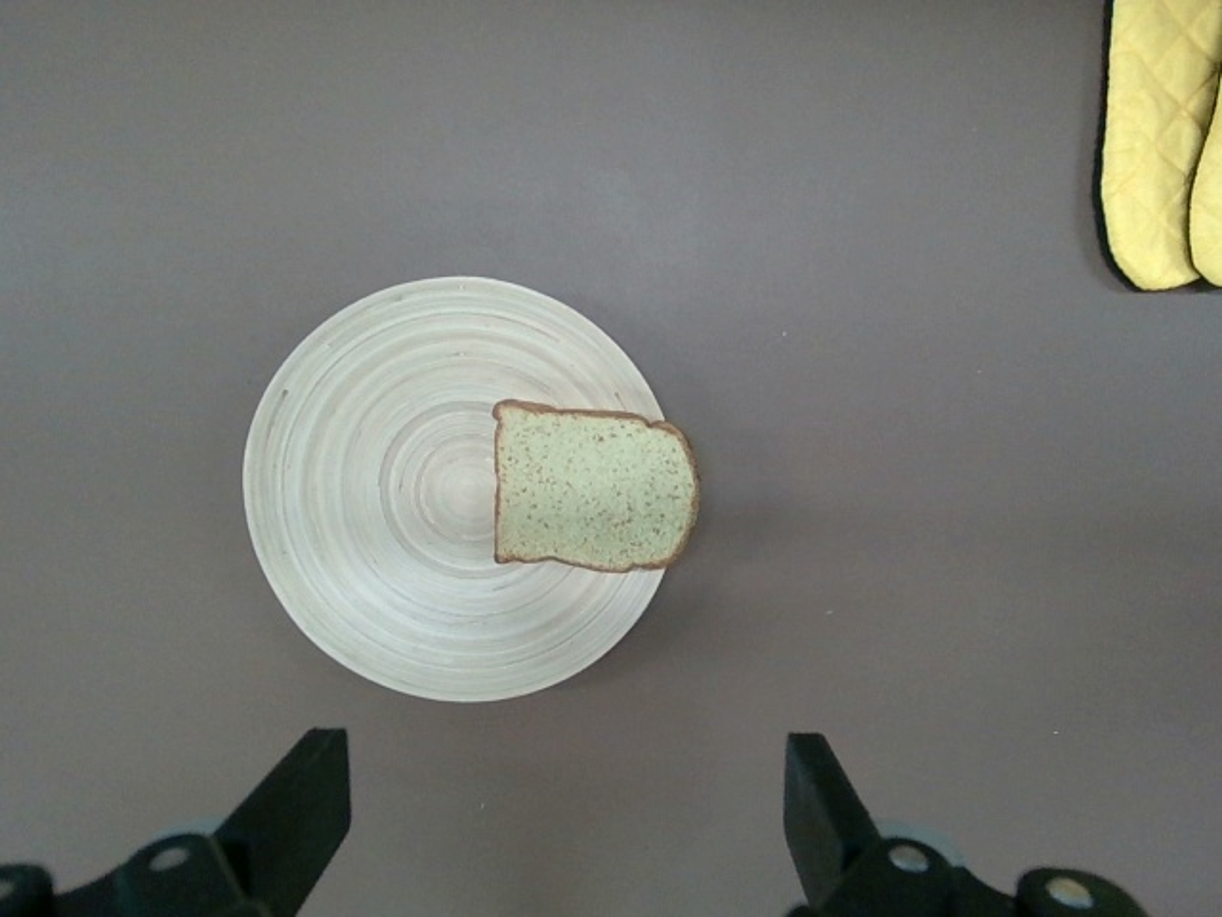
If arms enter from the left and right edges of the photo and the nearer arm always does the grasp, should the left arm take the plate at <367, 472>? yes
Scanning the photo from its right edge to its left, does the centre come after or before the plate at <367, 472>? before
